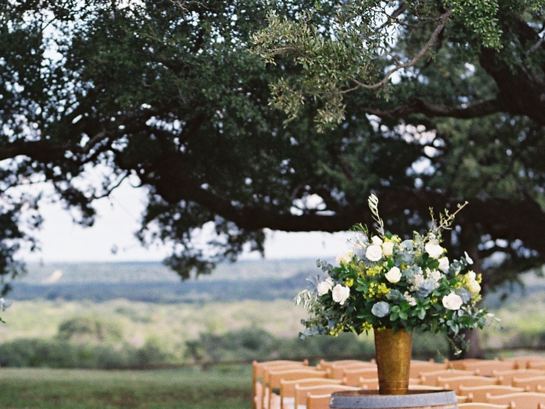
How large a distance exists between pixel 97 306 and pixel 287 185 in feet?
111

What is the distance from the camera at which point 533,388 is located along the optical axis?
396 inches

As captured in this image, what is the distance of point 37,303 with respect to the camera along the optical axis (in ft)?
191

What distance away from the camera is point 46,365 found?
36517mm

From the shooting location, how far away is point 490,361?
14470mm

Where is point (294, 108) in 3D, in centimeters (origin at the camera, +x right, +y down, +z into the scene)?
(25, -113, 1553)

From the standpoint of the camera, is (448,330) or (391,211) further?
(391,211)

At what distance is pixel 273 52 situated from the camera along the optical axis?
593 inches

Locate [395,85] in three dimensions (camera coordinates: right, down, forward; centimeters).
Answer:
(182, -178, 1995)

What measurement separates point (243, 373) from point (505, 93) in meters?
14.6

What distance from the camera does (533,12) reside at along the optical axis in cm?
1561

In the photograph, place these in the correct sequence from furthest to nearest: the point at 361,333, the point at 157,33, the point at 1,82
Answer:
the point at 1,82 → the point at 157,33 → the point at 361,333

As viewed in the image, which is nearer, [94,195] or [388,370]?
[388,370]

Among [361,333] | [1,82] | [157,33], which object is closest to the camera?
[361,333]

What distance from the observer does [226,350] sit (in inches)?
1601

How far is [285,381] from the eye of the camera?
11003 millimetres

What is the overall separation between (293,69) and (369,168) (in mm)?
6550

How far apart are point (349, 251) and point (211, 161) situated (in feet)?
47.0

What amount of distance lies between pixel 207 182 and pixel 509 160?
682 centimetres

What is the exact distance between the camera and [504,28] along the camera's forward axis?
17649mm

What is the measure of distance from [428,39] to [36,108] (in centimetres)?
758

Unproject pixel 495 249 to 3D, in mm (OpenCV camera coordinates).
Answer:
(4440, 933, 26596)
